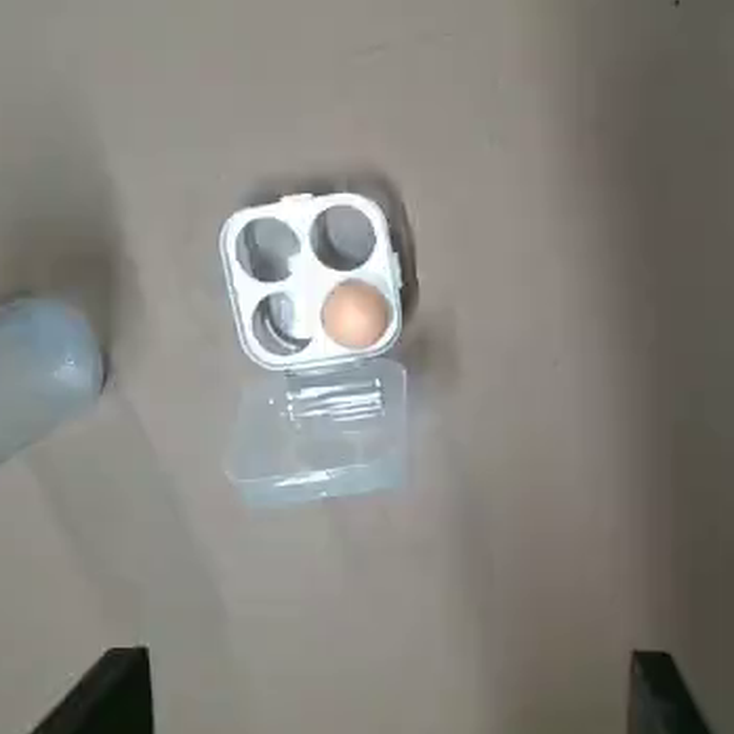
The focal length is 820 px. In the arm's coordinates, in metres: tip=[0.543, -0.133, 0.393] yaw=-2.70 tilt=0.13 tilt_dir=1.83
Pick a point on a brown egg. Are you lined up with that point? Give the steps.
Brown egg: at (354, 308)
Going straight down, the gripper lands at: (450, 325)
Gap right in the image ≈ -0.055 m
Gap up in the image ≈ 0.018 m
Image right, in the arm's axes = (cos(yaw), sin(yaw)) = (cos(-2.70), sin(-2.70)) = (-0.904, -0.427)
Image up, in the arm's axes = (-sin(yaw), cos(yaw)) = (0.427, -0.904)
Move = gap right × image right + gap up × image up = -0.055 × (-0.904, -0.427) + 0.018 × (0.427, -0.904) = (0.057, 0.007) m
New position = tip + move = (0.543, -0.133) + (0.057, 0.007) = (0.600, -0.126) m
Distance to move = √(0.057² + 0.007²) = 0.057 m
Lined up (within 0.02 m)? 0.057 ≥ 0.02, so no
